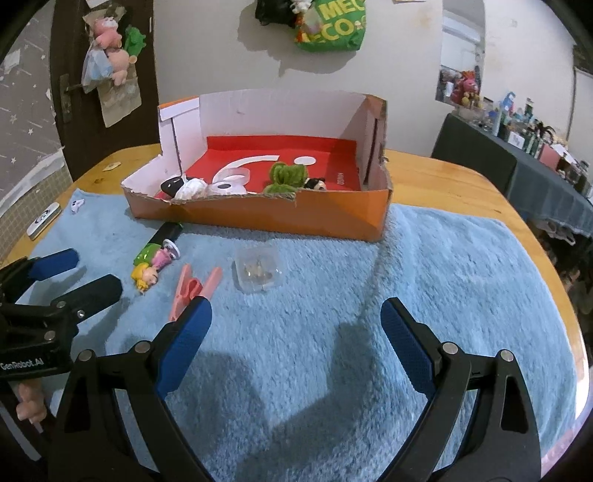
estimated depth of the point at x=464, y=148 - 80 centimetres
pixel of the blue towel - x=426, y=278
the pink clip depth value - 15 centimetres
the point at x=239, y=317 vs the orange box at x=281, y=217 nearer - the point at x=239, y=317
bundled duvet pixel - no bundled duvet in this image
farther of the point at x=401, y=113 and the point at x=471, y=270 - the point at x=401, y=113
